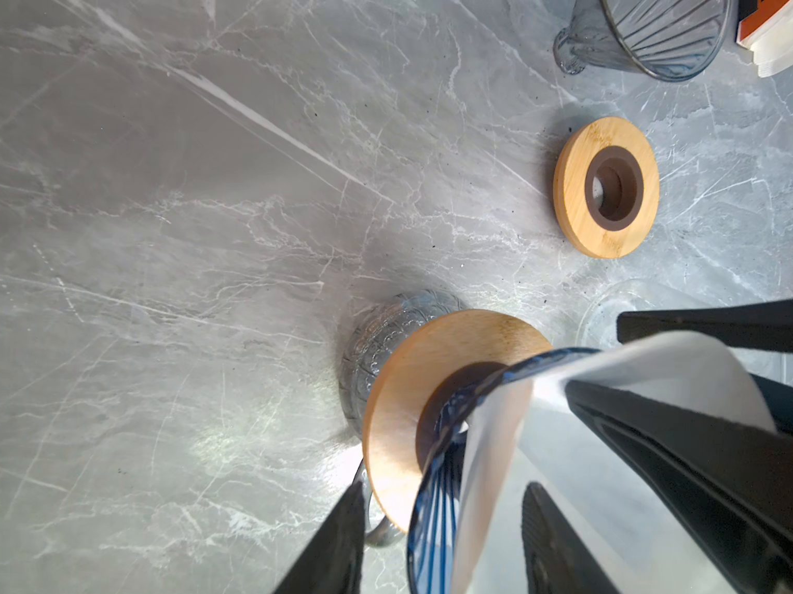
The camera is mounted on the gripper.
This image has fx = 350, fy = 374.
Seen from the wrist camera, the wooden collar at (418, 387) is offset from the fingertips by 1.0 centimeters left.
Along the tool axis, the wooden collar at (418, 387) sits beyond the tool tip by 5.1 centimeters.
